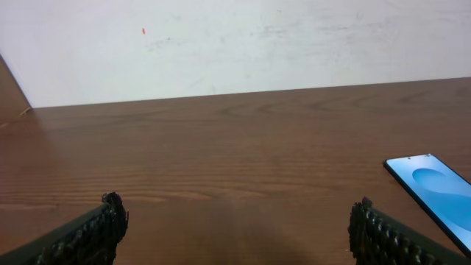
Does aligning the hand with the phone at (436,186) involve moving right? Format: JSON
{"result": true}

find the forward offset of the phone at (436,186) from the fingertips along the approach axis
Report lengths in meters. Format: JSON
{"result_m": 0.171}

